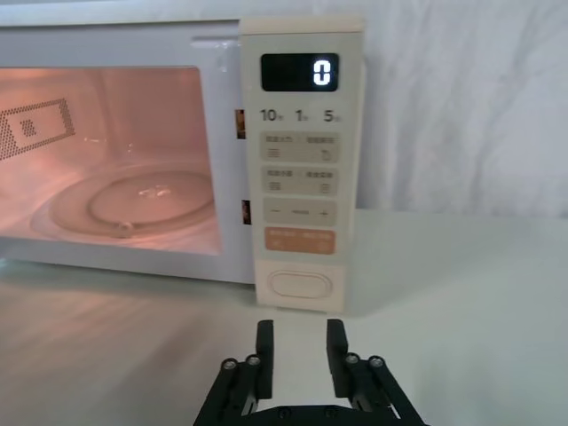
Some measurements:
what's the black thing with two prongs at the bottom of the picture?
it's the robot's gripper, with its two fingers apart.
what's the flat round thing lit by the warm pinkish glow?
a turntable plate
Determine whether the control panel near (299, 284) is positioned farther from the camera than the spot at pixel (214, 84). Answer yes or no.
yes
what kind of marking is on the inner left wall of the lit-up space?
there's a patch of small dark dots arranged in a grid, with a denser cluster in its middle.
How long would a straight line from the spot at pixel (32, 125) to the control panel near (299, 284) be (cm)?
42.0 cm
